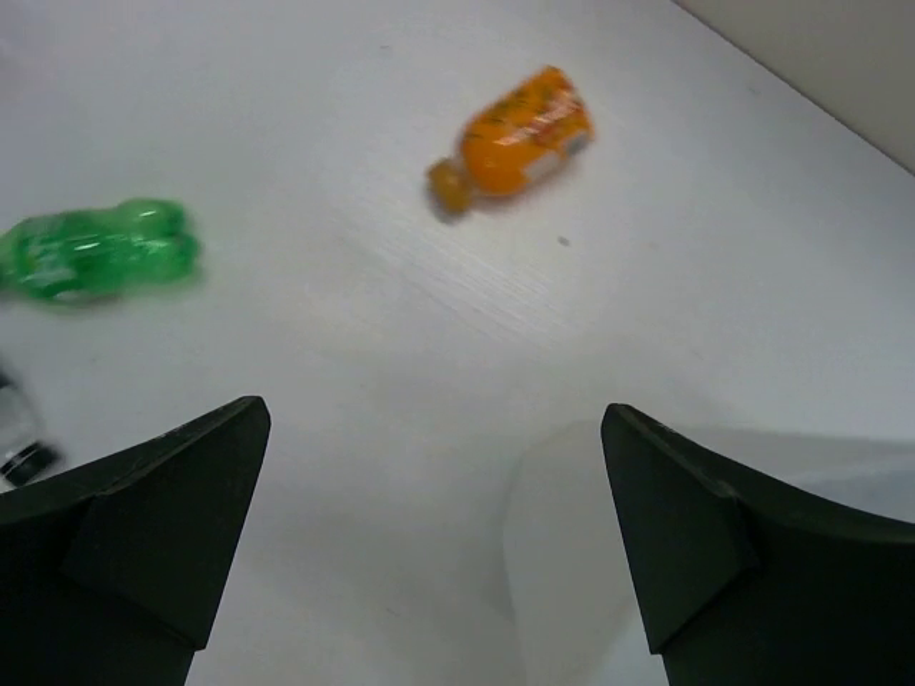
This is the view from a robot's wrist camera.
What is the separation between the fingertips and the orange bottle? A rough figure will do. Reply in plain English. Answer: I estimate 12 in.
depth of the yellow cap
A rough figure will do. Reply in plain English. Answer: 16 in.
